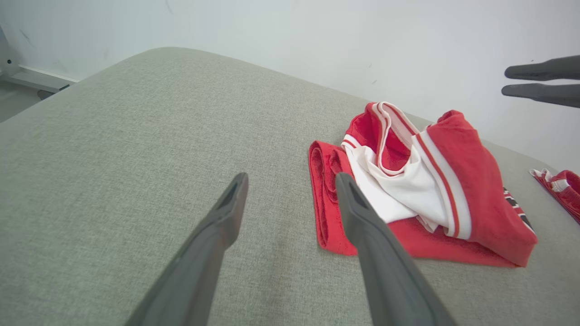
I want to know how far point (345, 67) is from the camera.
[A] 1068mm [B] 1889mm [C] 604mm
C
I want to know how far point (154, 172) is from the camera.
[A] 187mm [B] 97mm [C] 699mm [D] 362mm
A
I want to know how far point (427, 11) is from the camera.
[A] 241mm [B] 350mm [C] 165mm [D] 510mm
D
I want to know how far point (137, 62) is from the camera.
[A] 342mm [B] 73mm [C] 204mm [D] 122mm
A
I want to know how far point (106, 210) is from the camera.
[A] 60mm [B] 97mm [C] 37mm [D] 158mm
D
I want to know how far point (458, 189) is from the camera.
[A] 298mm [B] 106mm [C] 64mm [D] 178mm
D
